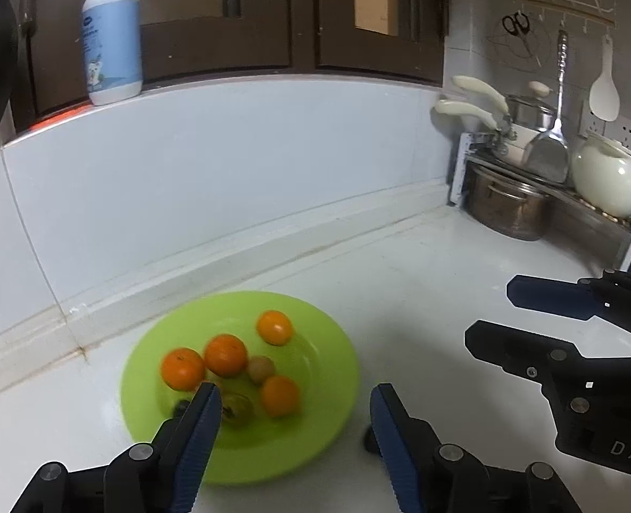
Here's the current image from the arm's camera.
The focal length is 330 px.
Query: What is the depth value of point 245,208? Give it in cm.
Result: 38.3
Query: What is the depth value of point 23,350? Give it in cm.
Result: 23.7
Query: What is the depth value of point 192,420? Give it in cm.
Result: 8.2
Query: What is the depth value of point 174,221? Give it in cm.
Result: 33.1
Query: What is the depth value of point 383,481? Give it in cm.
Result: 19.3
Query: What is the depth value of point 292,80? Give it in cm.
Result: 34.5
